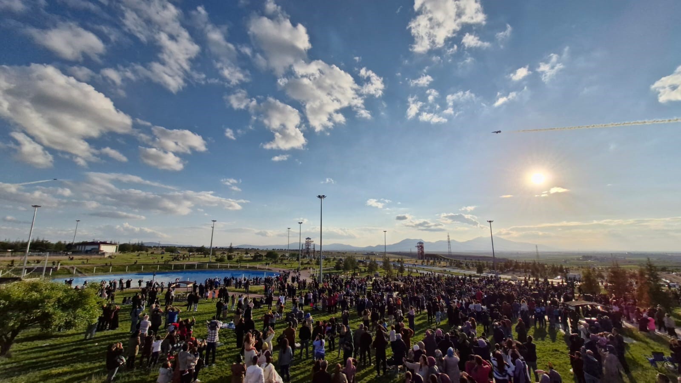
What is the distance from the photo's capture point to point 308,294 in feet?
75.5

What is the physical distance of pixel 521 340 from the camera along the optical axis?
11.6m

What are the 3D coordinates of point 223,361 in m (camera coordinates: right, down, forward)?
(-4.67, 6.78, 11.10)

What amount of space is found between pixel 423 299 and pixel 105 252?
9150 centimetres

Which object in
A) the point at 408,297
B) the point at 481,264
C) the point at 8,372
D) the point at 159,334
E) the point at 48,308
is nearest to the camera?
the point at 8,372

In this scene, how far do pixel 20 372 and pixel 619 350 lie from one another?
21559 millimetres

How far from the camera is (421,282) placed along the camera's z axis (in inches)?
1275

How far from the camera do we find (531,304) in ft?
58.3

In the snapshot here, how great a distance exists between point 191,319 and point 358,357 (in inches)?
282

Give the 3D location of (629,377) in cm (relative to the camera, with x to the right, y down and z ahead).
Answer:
(1049, 675, 1009)

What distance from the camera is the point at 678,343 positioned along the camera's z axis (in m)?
10.1

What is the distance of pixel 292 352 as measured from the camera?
9.88 m

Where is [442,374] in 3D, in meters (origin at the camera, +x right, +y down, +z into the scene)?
(2.38, 4.26, 6.45)

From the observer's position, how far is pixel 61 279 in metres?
33.8

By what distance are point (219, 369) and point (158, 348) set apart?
2345mm

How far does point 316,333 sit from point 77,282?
38070 millimetres

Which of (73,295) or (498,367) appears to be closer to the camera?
(498,367)

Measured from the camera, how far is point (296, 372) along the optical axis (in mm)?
10312

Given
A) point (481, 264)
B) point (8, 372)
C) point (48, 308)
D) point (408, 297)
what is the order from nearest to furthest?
point (8, 372) < point (48, 308) < point (408, 297) < point (481, 264)

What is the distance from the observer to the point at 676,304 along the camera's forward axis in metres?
25.0

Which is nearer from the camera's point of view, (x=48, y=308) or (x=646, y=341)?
(x=48, y=308)

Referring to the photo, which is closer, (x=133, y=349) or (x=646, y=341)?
(x=133, y=349)

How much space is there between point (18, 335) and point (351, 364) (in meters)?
16.8
